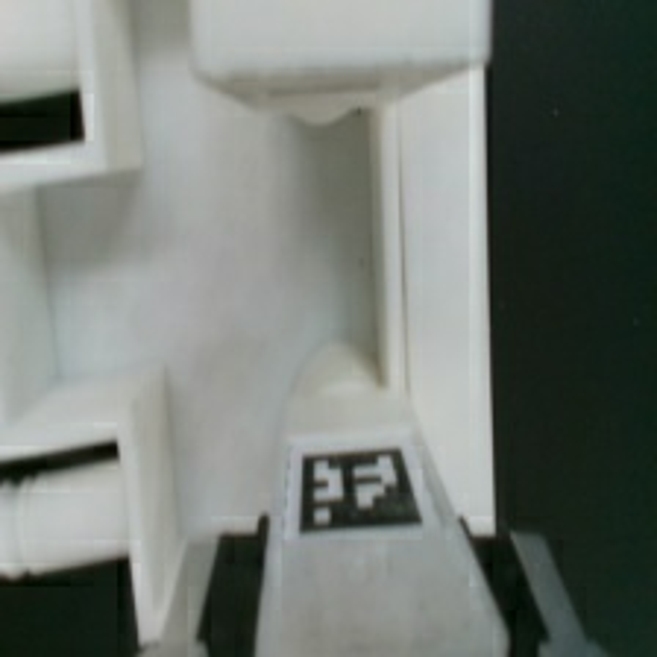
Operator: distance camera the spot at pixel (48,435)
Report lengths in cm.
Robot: 11.4 cm
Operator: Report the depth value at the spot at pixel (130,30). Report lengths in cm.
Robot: 12.5 cm
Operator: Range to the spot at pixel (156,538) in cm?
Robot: 12.8 cm
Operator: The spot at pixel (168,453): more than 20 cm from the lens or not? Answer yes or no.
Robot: No
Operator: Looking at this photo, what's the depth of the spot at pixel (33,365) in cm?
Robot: 12.7 cm
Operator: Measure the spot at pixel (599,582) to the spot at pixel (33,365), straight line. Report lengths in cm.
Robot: 17.9 cm
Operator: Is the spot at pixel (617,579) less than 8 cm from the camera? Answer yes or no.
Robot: No
